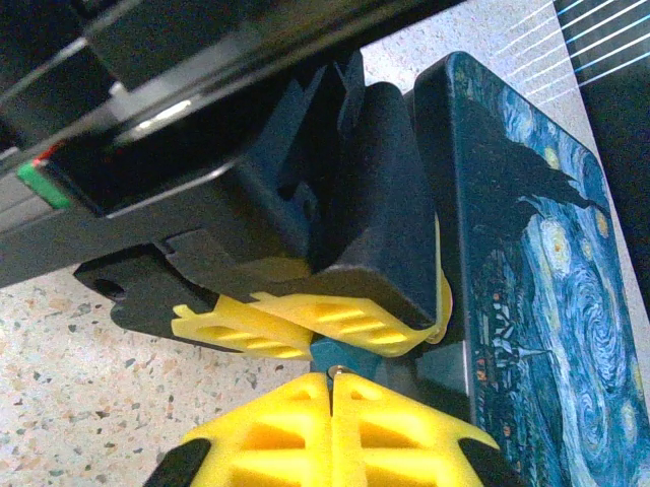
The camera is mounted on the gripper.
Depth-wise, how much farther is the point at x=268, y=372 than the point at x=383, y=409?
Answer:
7.4 cm
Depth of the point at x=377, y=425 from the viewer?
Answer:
7.2 cm
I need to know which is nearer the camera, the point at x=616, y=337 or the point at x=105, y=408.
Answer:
The point at x=105, y=408
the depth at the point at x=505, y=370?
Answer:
11.0 cm
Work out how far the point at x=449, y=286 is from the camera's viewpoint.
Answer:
11.2 cm
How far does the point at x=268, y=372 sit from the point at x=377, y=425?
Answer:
8.2 cm
